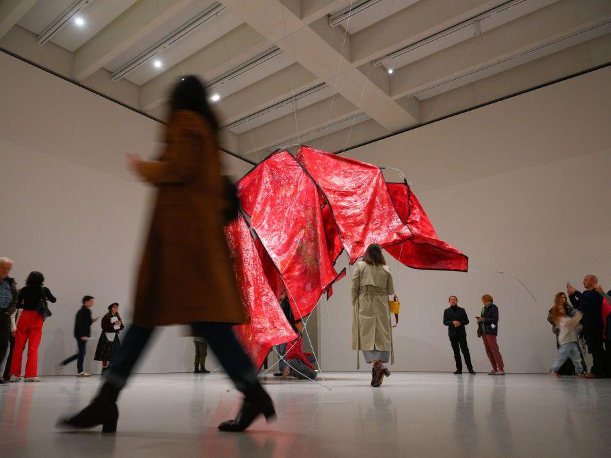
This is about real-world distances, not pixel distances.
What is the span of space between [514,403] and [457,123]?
9712 millimetres

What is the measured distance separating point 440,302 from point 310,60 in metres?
6.30

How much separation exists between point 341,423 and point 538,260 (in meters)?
9.41

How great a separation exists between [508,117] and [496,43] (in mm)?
1820

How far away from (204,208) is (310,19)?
25.7 feet

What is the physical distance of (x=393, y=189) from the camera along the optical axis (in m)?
5.67

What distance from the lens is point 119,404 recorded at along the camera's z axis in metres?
3.24

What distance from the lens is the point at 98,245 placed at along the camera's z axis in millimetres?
10316

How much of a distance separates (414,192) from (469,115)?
2.23 meters

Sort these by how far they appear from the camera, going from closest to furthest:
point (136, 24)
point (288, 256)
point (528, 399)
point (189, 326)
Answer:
point (189, 326) → point (528, 399) → point (288, 256) → point (136, 24)

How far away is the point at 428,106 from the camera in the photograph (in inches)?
494

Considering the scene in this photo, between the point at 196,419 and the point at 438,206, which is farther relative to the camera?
the point at 438,206

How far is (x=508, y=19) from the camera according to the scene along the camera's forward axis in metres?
9.80

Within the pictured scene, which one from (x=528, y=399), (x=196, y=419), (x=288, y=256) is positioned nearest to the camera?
(x=196, y=419)

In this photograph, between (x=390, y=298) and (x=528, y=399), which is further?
(x=390, y=298)

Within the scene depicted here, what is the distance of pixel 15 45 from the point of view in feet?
31.3

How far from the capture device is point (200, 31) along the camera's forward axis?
1019cm

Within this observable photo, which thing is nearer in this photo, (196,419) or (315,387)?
(196,419)

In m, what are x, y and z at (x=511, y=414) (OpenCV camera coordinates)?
(1.08, 0.98, 2.58)

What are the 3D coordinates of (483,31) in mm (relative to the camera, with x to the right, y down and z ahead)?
(3636, -4046, 10056)

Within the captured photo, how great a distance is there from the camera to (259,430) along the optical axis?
2077 millimetres

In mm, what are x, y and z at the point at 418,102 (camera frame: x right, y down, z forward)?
(2893, -3253, 12631)

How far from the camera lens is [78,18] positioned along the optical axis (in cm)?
950
